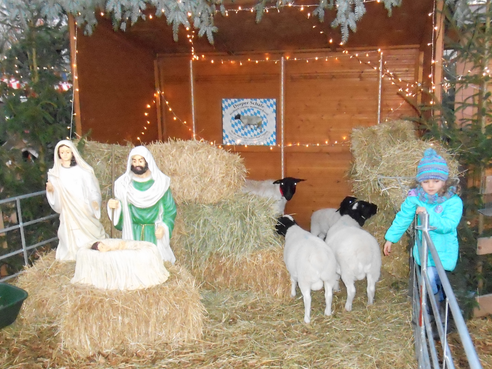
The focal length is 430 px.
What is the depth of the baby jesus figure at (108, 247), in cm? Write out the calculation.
Edge pixels: (91, 246), (125, 245)
Real size ≈ 33.4 cm
Apparent size = √((125 − 91)² + (246 − 245)²) = 34 px
Depth = focal length × real size / apparent size = 430 × 33.4 / 34 = 422.4 cm
